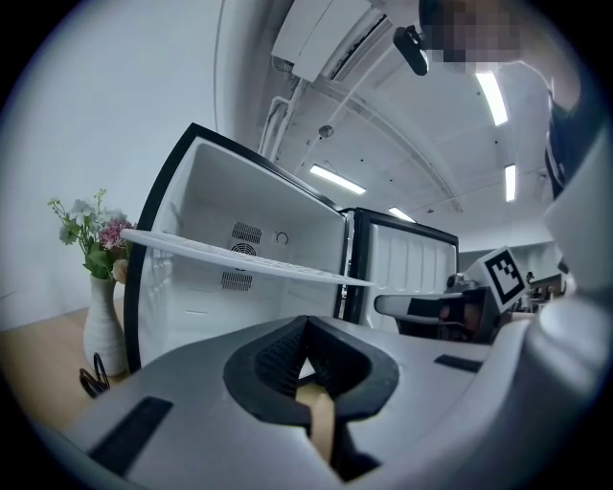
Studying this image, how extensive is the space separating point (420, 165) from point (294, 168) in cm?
306.5

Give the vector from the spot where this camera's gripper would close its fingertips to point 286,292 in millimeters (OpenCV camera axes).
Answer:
(-74, 113, 375)

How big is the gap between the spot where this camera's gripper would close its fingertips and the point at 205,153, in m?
0.279

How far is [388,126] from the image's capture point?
186.2 centimetres

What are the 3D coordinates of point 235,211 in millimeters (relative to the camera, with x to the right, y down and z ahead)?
(-207, -95, 393)

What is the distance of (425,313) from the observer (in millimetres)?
119

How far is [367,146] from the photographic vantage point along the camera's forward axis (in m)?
2.559

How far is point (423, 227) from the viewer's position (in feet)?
1.205

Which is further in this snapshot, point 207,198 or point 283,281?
point 283,281

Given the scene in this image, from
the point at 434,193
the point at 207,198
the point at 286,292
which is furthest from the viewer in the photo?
the point at 434,193

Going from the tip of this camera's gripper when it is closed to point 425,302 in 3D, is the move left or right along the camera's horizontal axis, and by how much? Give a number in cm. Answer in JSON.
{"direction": "right", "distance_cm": 12.0}

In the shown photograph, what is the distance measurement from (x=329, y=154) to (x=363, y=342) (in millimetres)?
3678

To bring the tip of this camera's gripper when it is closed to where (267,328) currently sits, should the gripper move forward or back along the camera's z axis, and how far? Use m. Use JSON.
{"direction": "back", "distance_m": 0.030}

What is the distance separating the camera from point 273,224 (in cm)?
47.5

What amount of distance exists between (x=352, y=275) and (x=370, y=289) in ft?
0.176

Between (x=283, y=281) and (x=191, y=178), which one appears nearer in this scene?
(x=191, y=178)

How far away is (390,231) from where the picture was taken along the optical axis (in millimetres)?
364

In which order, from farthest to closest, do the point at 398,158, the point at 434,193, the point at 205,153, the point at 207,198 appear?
the point at 434,193
the point at 398,158
the point at 207,198
the point at 205,153

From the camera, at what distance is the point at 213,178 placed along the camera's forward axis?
9.85 inches

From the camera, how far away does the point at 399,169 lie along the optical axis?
9.317ft

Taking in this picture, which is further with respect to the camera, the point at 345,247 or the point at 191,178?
the point at 345,247

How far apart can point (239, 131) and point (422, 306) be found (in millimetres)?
2587

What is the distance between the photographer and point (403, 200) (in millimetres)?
3809

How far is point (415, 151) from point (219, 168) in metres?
3.489

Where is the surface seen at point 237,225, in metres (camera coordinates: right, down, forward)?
(-0.205, -0.057, 0.404)

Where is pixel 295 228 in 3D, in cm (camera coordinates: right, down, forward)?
(-3.7, -5.8, 50.8)

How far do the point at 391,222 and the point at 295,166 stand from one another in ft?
12.480
